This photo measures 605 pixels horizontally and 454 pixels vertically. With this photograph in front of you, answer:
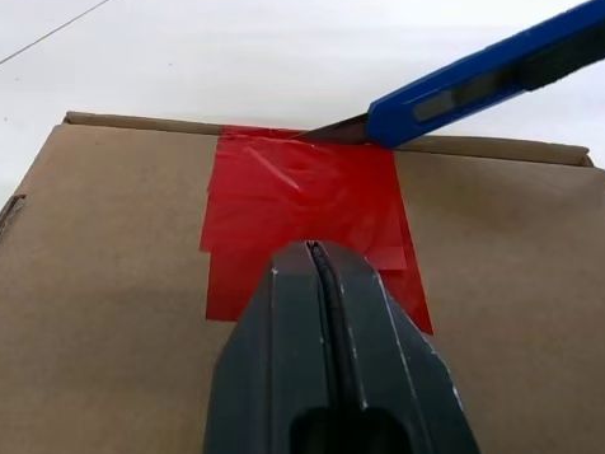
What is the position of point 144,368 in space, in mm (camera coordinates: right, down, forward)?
(-28, 25, 87)

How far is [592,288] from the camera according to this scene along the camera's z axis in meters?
0.108

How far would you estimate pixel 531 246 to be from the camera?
114 millimetres

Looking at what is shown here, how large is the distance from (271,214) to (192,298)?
2.8cm

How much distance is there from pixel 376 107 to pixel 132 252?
7.1cm

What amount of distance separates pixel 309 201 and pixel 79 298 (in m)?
0.055

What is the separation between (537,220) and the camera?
0.394 feet

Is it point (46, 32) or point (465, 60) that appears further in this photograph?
point (46, 32)

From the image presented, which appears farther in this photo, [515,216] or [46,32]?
[46,32]

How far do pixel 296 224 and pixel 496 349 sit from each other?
0.158 ft

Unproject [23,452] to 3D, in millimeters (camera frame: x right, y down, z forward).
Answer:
(-44, 36, 76)

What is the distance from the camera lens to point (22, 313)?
0.093 metres

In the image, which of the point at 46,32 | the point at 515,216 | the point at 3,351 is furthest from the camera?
the point at 46,32

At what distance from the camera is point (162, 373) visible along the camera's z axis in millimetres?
87

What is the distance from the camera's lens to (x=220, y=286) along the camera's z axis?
0.332 feet

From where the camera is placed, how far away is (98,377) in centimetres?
8.6

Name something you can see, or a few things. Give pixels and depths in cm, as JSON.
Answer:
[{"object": "red tape", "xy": [310, 214], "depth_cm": 11.6}, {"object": "blue cutter", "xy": [507, 66], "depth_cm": 12.2}]

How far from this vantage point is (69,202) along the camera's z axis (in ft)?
0.374
